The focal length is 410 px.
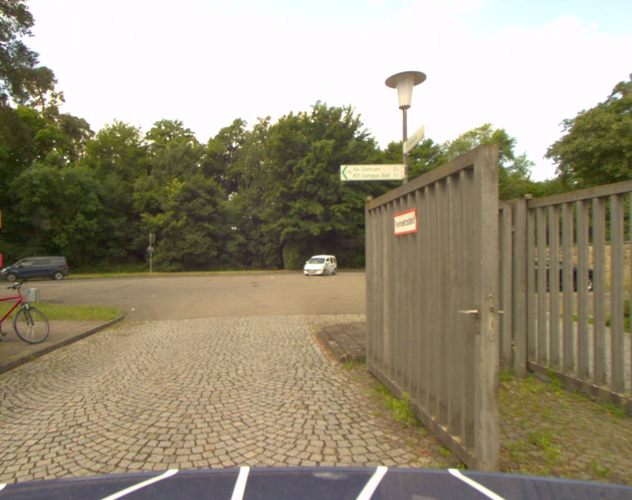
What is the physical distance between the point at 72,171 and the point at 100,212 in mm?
7835

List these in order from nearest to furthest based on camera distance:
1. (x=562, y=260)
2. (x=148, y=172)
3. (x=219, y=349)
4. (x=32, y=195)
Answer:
(x=562, y=260)
(x=219, y=349)
(x=32, y=195)
(x=148, y=172)

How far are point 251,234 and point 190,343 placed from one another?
134 feet

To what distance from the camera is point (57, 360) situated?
256 inches

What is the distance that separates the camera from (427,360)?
360 centimetres

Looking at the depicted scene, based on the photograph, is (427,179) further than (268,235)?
Yes

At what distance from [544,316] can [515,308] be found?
296mm

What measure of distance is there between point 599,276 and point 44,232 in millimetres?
44567

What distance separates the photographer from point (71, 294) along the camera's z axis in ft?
63.2

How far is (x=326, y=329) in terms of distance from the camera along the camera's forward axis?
959 cm

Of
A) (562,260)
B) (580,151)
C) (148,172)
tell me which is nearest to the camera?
(562,260)

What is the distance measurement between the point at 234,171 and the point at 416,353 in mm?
61286

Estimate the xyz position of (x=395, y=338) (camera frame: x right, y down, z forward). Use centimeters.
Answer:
(75, 88, 424)

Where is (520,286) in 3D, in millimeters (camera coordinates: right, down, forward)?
(2397, 444, 5438)

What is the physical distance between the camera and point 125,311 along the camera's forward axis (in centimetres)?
1294

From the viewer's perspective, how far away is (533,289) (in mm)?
5510

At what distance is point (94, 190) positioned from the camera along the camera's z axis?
125ft

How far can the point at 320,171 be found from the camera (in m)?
42.1

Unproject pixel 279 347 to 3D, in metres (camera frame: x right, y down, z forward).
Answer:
(-0.73, 1.83, 7.57)

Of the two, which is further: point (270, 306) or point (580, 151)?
point (580, 151)

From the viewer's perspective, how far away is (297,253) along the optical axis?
4606 centimetres

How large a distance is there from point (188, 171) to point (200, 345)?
4234 centimetres

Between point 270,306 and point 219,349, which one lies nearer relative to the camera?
point 219,349
